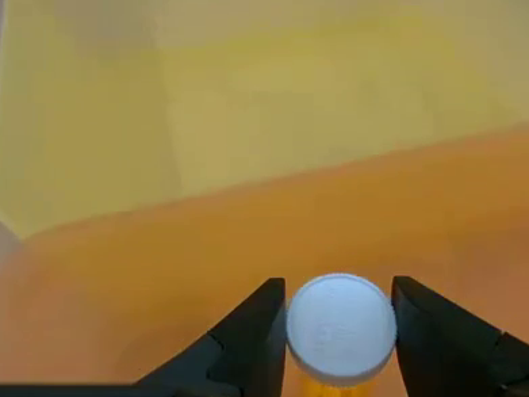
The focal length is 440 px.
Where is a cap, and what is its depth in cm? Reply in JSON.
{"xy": [341, 327], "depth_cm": 10.3}
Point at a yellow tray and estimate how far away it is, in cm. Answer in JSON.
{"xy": [194, 83], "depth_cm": 25.5}
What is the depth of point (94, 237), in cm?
12.2
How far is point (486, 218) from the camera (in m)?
0.192
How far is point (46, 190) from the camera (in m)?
0.170
